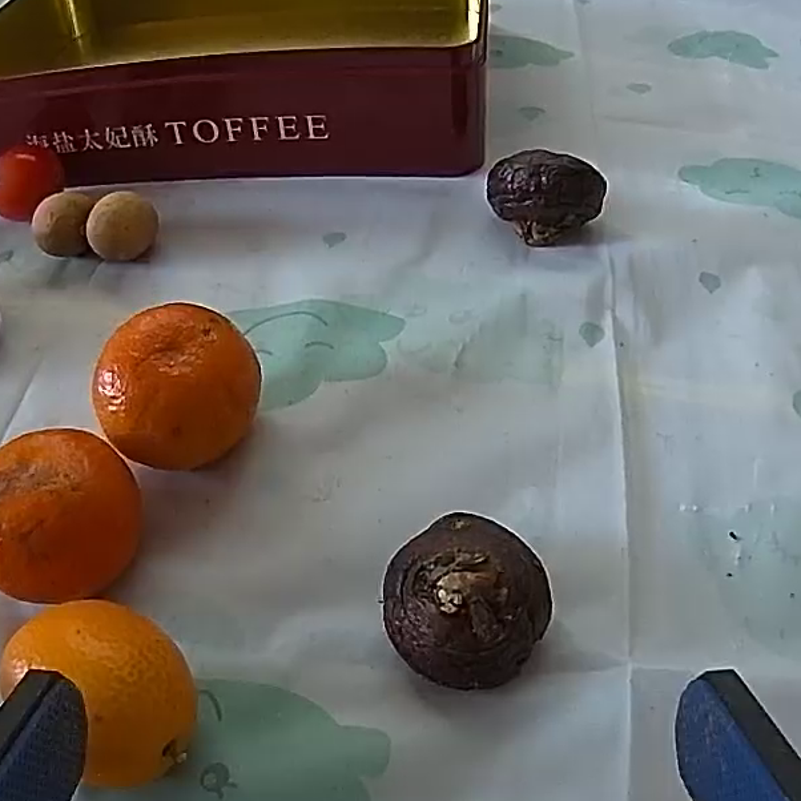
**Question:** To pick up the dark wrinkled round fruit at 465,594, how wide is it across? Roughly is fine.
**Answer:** About 3 cm, judging by the image.

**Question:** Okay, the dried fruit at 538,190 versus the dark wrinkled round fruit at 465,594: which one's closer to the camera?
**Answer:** the dark wrinkled round fruit

